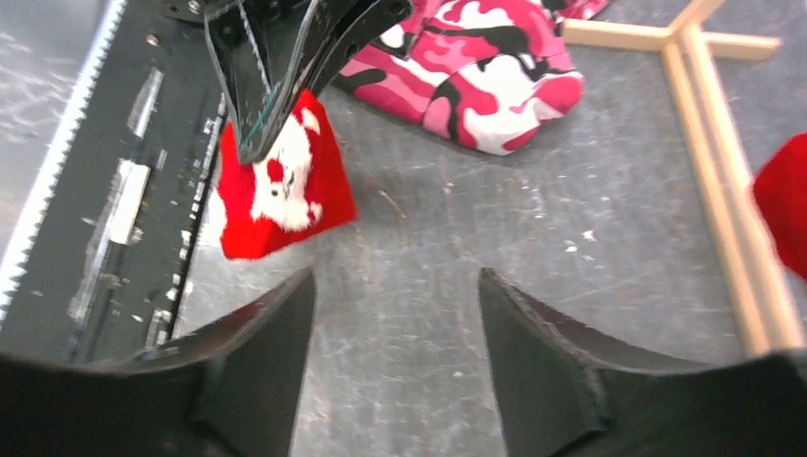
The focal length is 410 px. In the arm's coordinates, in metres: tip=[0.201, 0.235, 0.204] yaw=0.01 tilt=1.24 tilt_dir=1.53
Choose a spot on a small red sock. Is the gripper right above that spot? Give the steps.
Small red sock: pixel (286, 195)
Going straight down, the gripper lands at: (362, 333)
Error right in the picture ≈ -0.049 m
Error up in the picture ≈ 0.048 m
Picture right, in the arm's axes = (cos(yaw), sin(yaw)) = (cos(0.01), sin(0.01)) = (1.000, 0.010)
Picture up, in the arm's axes = (-sin(yaw), cos(yaw)) = (-0.010, 1.000)
Move = error right * picture right + error up * picture up = -0.049 * (1.000, 0.010) + 0.048 * (-0.010, 1.000) = (-0.049, 0.048) m
Target = tip + move = (0.201, 0.235) + (-0.049, 0.048) = (0.152, 0.283) m
Distance to move = sqrt((-0.049)^2 + 0.048^2) = 0.069 m
Lined up (within 0.02 m)? 0.069 >= 0.02, so no
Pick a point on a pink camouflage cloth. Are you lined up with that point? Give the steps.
Pink camouflage cloth: pixel (469, 70)
Going straight down, the gripper lands at: (362, 333)
Error right in the picture ≈ 0.090 m
Error up in the picture ≈ 0.240 m
Picture right, in the arm's axes = (cos(yaw), sin(yaw)) = (cos(0.01), sin(0.01)) = (1.000, 0.010)
Picture up, in the arm's axes = (-sin(yaw), cos(yaw)) = (-0.010, 1.000)
Move = error right * picture right + error up * picture up = 0.090 * (1.000, 0.010) + 0.240 * (-0.010, 1.000) = (0.088, 0.241) m
Target = tip + move = (0.201, 0.235) + (0.088, 0.241) = (0.289, 0.476) m
Distance to move = sqrt(0.088^2 + 0.241^2) = 0.257 m
Lined up (within 0.02 m)? 0.257 >= 0.02, so no
